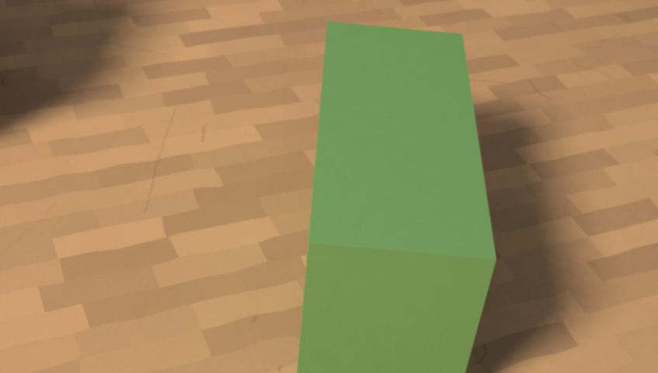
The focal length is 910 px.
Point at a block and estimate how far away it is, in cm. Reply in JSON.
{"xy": [395, 207], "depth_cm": 21.4}
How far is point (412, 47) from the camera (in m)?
0.273
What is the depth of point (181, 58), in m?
0.357
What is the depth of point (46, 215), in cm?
28.1
